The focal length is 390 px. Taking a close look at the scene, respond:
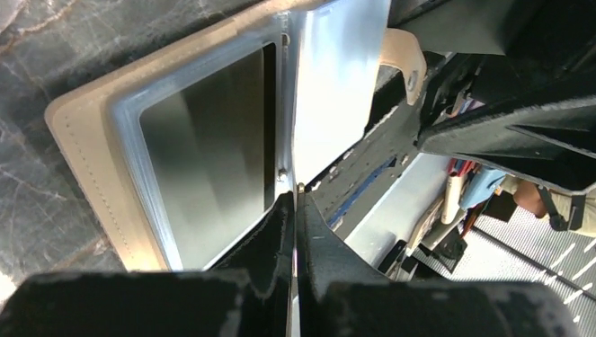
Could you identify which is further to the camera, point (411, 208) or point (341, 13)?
point (411, 208)

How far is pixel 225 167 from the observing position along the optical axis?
0.506ft

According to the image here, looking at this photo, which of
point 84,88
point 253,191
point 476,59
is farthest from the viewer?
point 476,59

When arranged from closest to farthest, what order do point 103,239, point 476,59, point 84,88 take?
point 84,88 → point 103,239 → point 476,59

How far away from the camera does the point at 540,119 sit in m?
0.15

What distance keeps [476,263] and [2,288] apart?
443.8 centimetres

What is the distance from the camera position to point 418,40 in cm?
20.9

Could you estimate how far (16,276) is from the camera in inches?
4.28

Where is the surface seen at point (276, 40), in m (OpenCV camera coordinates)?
(-0.008, -0.046, 0.139)

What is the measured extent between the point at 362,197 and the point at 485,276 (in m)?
4.28

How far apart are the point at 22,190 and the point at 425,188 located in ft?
1.71

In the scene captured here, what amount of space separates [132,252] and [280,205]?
2.14 inches

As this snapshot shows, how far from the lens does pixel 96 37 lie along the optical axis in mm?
92

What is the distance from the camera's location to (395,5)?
20.3 cm

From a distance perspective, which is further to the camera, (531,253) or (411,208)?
(531,253)

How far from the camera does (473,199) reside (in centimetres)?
70.9

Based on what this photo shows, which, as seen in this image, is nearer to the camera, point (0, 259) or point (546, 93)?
point (0, 259)

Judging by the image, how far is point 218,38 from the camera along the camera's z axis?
118mm

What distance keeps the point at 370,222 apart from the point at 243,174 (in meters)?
0.25

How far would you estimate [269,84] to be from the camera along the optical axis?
0.491 feet

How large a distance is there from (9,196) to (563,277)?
16.561 feet

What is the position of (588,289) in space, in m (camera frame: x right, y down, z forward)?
(3.092, 1.292, 4.129)

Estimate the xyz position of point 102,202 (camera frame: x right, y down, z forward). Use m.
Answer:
(-0.057, 0.010, 0.114)
